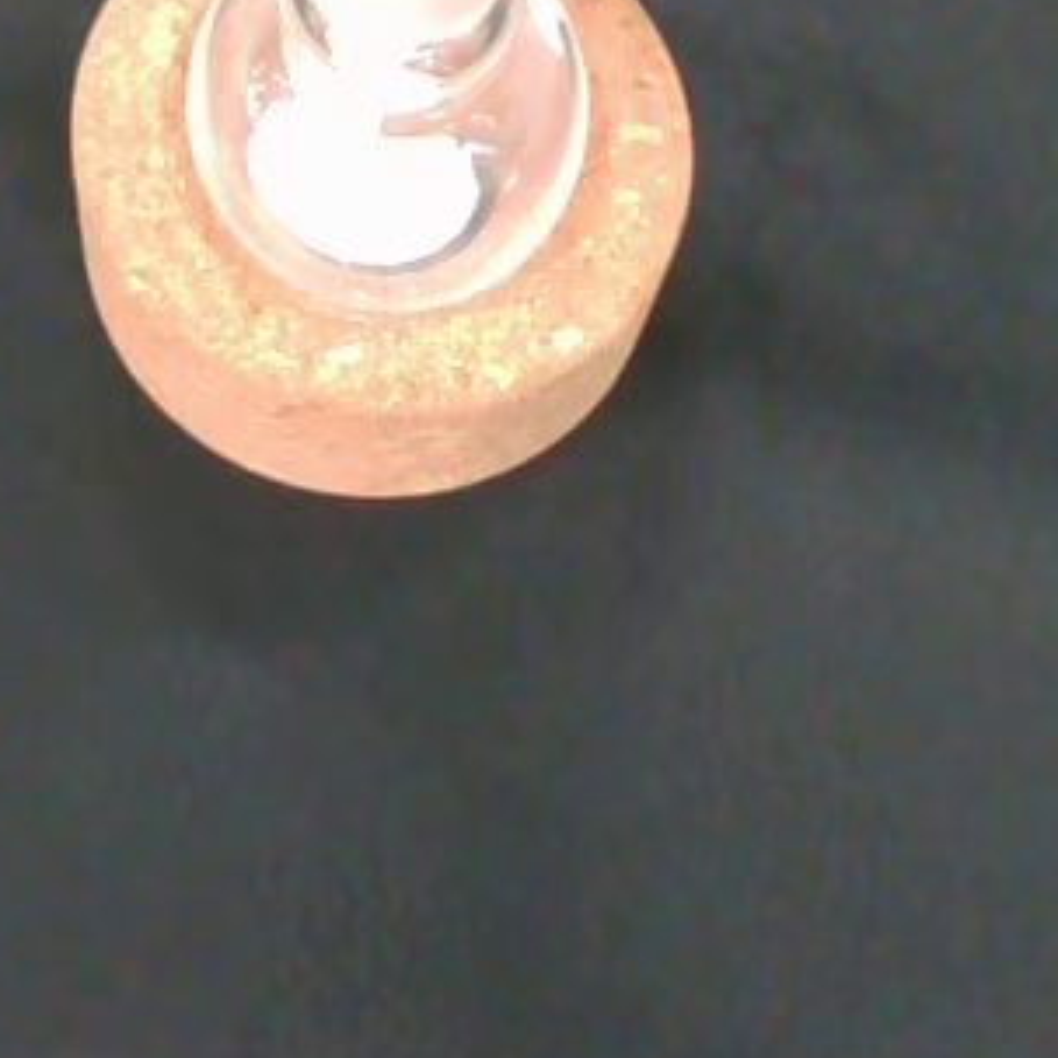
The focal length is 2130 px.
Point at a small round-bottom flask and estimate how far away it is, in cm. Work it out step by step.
Location: (382, 123)
Opposite edges: (81, 64), (653, 296)
Apparent size = sqrt((653 - 81)**2 + (296 - 64)**2) = 617 px
True size ~ 7.6 cm
Depth = focal length * true size / apparent size = 2130 * 7.6 / 617 = 26.2 cm
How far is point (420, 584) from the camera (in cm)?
27.5
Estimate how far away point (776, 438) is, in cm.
28.8
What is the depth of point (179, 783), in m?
0.263
